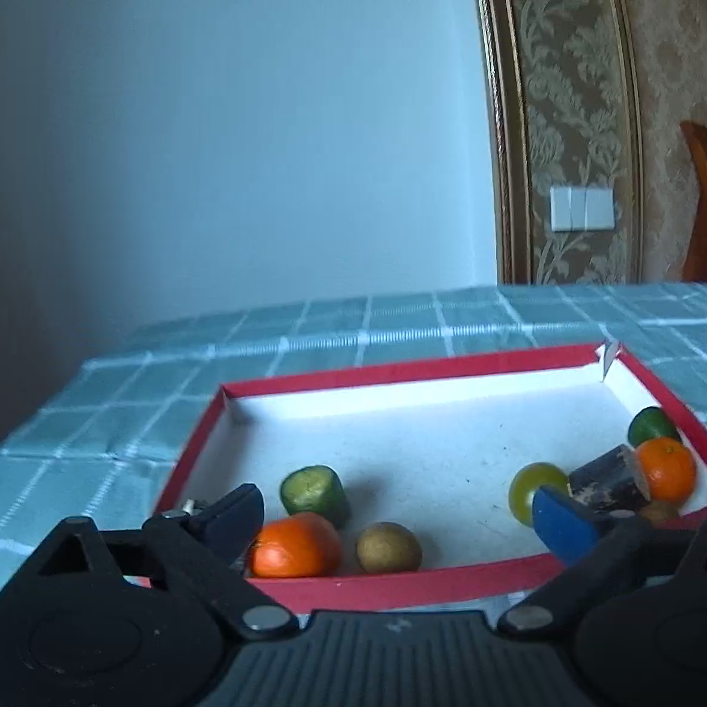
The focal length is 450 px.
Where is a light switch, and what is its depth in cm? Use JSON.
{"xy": [582, 207], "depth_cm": 84.1}
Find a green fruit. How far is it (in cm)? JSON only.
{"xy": [652, 425], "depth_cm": 24.8}
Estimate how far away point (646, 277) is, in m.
1.033
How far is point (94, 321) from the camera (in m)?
0.724
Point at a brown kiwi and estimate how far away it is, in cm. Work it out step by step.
Position in the image: (388, 547)
Endpoints: (355, 548), (421, 548)
Span in the image = 421 - 355 = 66 px
Real span ≈ 3.0 cm
Distance from the camera = focal length · real span / span in the image = 450 · 3.0 / 66 = 20.5 cm
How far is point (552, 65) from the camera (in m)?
0.703
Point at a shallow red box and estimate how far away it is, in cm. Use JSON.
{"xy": [411, 588], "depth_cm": 17.3}
